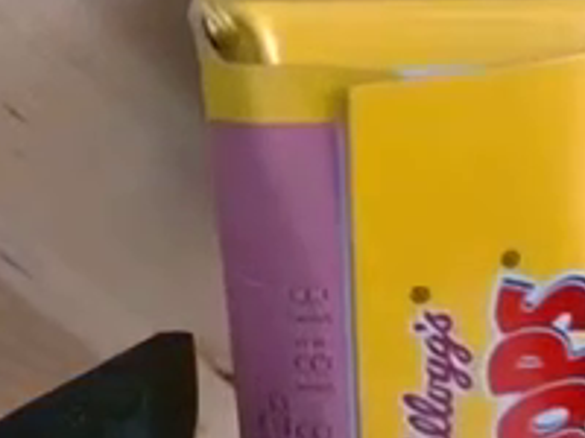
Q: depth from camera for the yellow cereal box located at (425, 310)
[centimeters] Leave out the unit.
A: 8.3
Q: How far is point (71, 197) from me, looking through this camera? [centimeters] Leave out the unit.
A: 21.0
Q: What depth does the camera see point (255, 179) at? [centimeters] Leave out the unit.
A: 8.1
